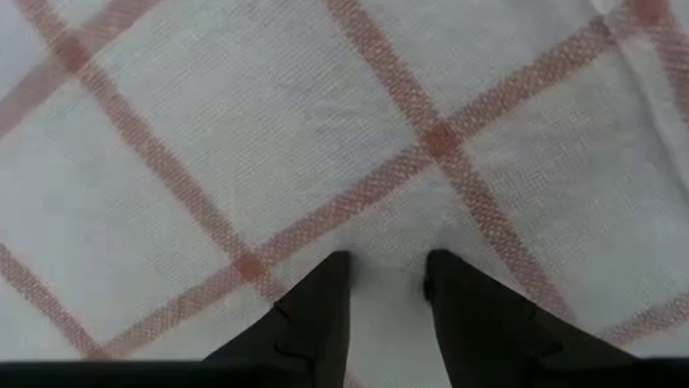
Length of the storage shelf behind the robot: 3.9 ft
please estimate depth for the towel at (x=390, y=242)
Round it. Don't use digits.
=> ten centimetres
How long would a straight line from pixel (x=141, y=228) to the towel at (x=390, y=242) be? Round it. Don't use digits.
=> six centimetres
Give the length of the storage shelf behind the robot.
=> 3.9 ft
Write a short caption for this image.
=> Gripper above a checked cloth
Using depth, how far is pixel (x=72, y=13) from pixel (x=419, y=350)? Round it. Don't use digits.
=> eleven centimetres
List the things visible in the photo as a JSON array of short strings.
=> ["white cloth with reddish check lines", "black gripper fingers"]
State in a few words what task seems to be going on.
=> Possibly picking up or handling fabric
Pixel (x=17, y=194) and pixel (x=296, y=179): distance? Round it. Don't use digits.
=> seven centimetres
